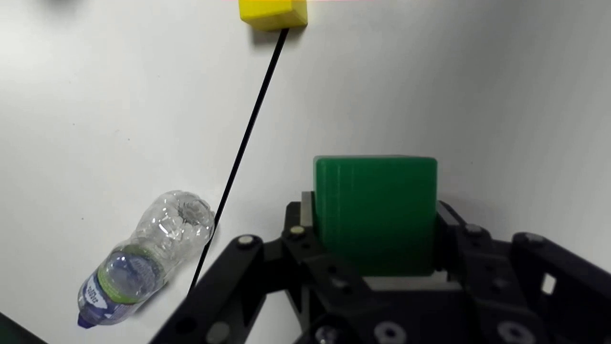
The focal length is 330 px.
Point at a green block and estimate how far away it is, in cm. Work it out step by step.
Location: (374, 190)
Opposite edges: (315, 215), (435, 215)
Apparent span = 435 − 315 = 120 px
Real span ≈ 5.0 cm
Distance from the camera = focal length × real span ÷ apparent span = 330 × 5.0 ÷ 120 = 13.8 cm
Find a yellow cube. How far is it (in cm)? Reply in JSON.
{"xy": [270, 15], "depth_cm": 27.9}
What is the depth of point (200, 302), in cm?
8.9
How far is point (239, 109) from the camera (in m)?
0.36
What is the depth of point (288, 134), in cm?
34.8
